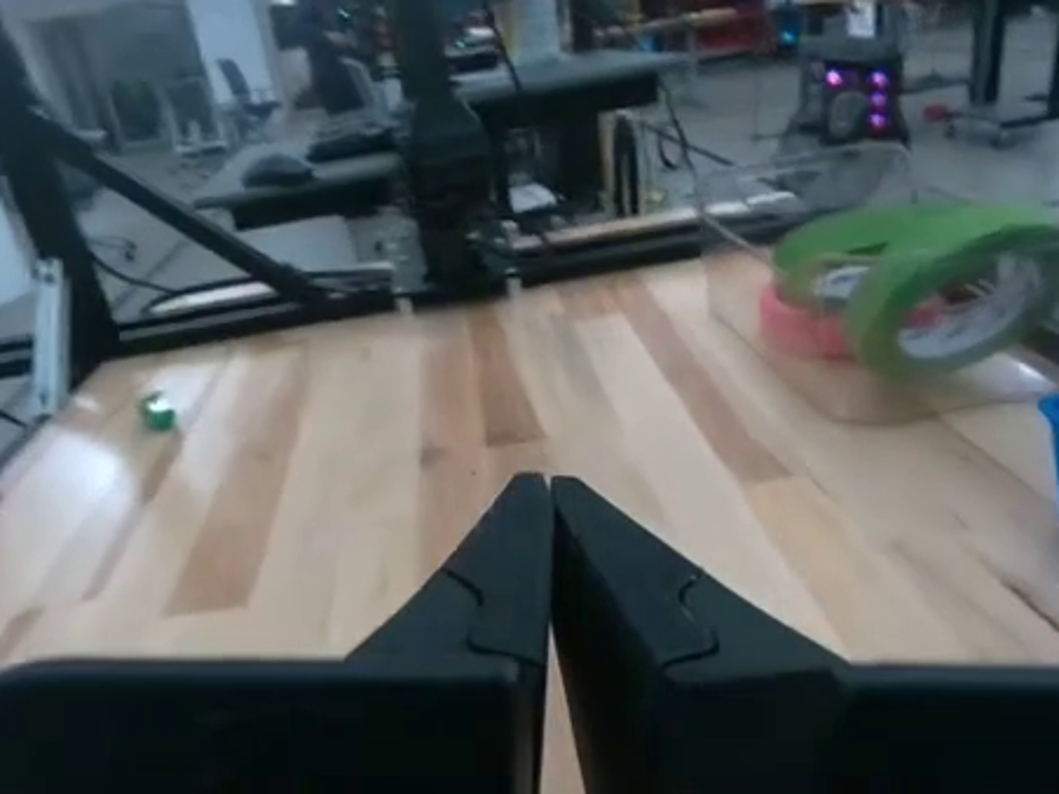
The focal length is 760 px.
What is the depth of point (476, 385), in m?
0.575
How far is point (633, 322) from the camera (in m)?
0.633
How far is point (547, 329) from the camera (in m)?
0.653
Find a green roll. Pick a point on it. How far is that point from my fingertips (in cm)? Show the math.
Where the fingertips would meet: pixel (551, 505), depth: about 10.9 cm
Green roll: pixel (868, 258), depth: about 42.3 cm
Ahead = object depth - fingertip depth = 42.3 - 10.9 = 31.4 cm
Right of the fingertips: about 20.8 cm
Down from the fingertips: about -8.4 cm
Straight-line distance = sqrt(ahead^2 + right^2 + down^2) = sqrt(31.4^2 + 20.8^2 + (-8.4)^2) = 38.6 cm
